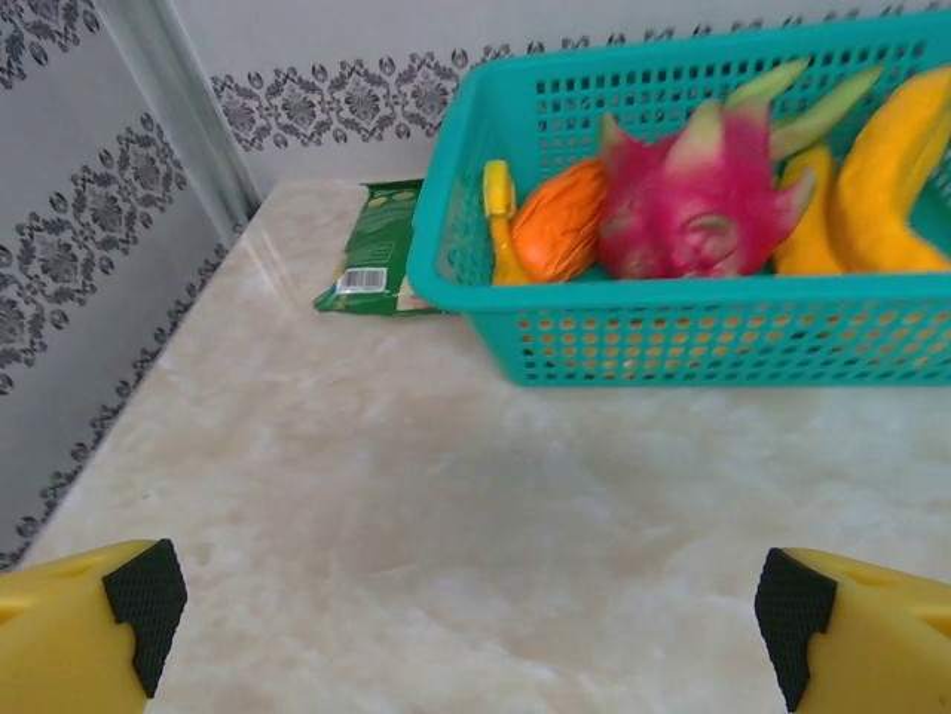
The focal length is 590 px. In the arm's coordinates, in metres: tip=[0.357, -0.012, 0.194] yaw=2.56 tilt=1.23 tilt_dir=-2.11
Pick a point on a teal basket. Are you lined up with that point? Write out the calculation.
Teal basket: at (767, 330)
Going straight down, the gripper lands: below the image
Gap right in the image: about 0.126 m
Gap up in the image: about 0.160 m
Image right, in the arm's axes = (cos(yaw), sin(yaw)) = (cos(2.56), sin(2.56)) = (-0.836, 0.549)
Image up, in the arm's axes = (-sin(yaw), cos(yaw)) = (-0.549, -0.836)
Move = gap right * image right + gap up * image up = 0.126 * (-0.836, 0.549) + 0.160 * (-0.549, -0.836) = (-0.193, -0.065) m
New position = tip + move = (0.357, -0.012) + (-0.193, -0.065) = (0.164, -0.077) m
Distance to move = sqrt((-0.193)^2 + (-0.065)^2) = 0.204 m
Lined up (within 0.02 m)? 0.204 >= 0.02, so no
